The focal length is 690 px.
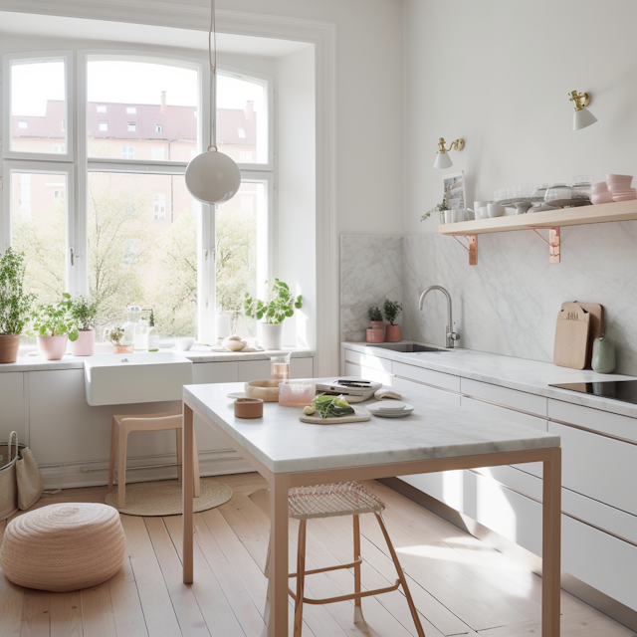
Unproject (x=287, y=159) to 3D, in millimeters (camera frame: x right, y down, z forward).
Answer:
(-232, -1174, 5137)

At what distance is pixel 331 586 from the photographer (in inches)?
116

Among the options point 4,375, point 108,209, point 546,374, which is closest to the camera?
point 546,374

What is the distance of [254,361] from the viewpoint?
15.2ft

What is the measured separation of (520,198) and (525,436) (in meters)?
1.72

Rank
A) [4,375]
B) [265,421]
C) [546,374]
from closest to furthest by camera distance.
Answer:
[265,421] → [546,374] → [4,375]

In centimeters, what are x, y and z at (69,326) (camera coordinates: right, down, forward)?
(-158, 5, 441)

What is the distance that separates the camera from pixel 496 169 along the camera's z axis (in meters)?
3.95

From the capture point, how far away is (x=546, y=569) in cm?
191

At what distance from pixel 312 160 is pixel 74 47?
1777mm

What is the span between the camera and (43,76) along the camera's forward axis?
15.4 ft

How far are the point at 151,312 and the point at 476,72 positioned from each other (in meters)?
2.64

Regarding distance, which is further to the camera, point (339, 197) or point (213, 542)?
point (339, 197)

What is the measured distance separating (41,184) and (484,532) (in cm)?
354

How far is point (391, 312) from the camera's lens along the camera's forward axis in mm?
4828

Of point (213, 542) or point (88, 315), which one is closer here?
point (213, 542)

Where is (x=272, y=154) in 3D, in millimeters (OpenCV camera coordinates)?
(-347, -1228, 5211)

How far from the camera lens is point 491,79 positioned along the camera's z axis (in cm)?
398

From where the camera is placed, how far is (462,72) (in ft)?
14.0

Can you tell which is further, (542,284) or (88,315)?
(88,315)

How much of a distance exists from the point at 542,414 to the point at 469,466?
1113mm

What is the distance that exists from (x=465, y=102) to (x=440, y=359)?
1.63m

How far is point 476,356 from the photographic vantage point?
3877mm
